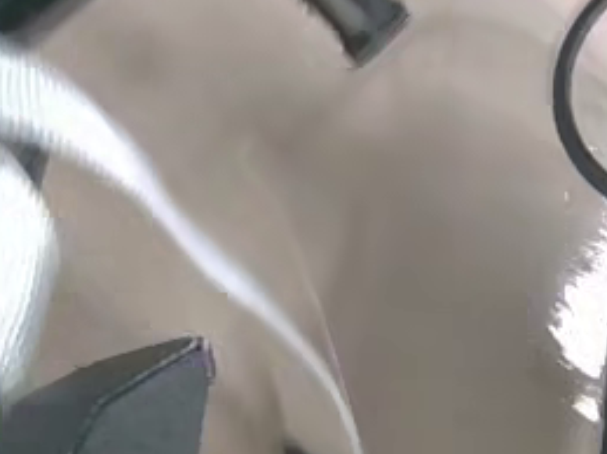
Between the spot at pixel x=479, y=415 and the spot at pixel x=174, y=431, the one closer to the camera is the spot at pixel x=174, y=431.
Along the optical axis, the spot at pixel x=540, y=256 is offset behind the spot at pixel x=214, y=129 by 4.2cm.
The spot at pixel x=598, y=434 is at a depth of 25.9cm.
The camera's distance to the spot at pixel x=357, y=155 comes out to 29.1cm.
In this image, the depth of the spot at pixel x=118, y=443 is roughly 7.8cm.
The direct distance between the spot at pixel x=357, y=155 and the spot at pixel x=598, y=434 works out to 11.2cm.
